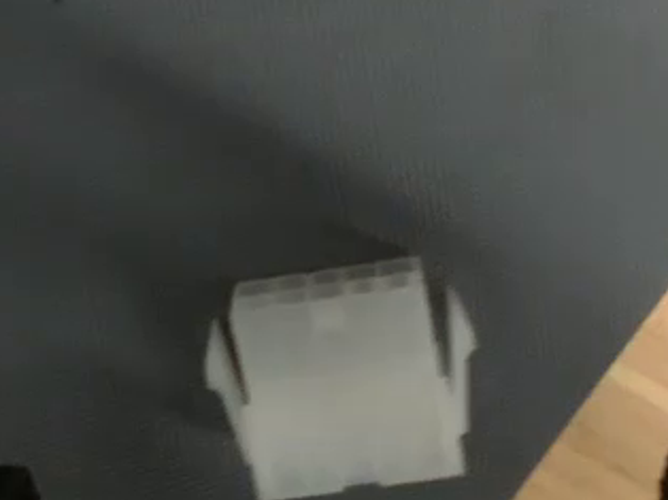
- gripper opening for the white terminal (cm): 3.1
